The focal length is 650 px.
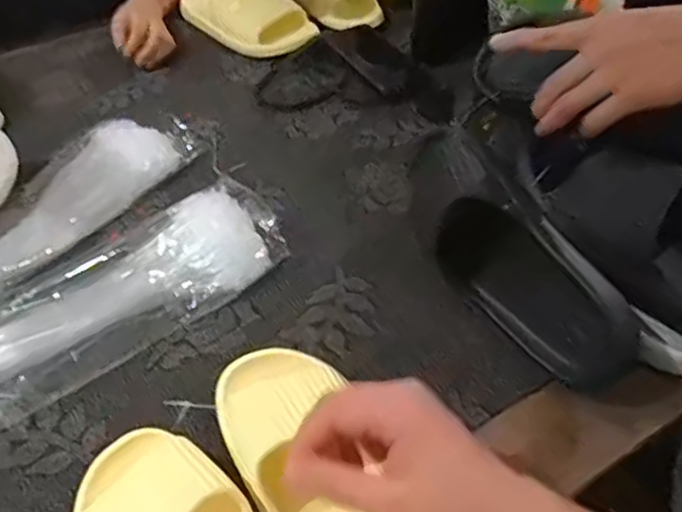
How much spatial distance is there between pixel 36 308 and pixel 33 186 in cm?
19.7

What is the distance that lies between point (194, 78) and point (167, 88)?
42 mm

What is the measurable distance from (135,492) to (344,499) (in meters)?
0.160

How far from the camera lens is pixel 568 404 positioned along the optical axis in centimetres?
50.8

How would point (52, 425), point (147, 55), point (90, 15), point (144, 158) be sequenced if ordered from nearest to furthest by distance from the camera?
1. point (52, 425)
2. point (144, 158)
3. point (147, 55)
4. point (90, 15)

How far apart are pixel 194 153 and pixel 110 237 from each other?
0.485ft

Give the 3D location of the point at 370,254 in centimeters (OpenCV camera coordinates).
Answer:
(2.8, -0.2, 63.7)

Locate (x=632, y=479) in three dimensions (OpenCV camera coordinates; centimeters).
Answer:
(32.5, 24.9, 74.3)

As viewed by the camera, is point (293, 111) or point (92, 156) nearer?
point (92, 156)

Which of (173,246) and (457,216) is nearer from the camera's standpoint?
(457,216)

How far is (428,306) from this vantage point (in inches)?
22.33

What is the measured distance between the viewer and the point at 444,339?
0.545 metres

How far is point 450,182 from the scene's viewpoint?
0.557m

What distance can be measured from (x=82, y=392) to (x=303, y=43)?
1.957ft

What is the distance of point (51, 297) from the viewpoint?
1.906 ft

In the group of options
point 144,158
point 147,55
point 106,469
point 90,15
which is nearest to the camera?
point 106,469

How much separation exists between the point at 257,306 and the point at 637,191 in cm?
34.0

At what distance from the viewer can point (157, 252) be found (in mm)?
599

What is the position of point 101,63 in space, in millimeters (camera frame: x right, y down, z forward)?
(-345, -278, 924)

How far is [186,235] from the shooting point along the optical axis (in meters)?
0.602

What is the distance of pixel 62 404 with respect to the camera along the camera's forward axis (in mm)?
526

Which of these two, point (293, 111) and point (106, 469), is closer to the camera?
point (106, 469)

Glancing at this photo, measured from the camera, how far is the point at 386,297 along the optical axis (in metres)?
0.592
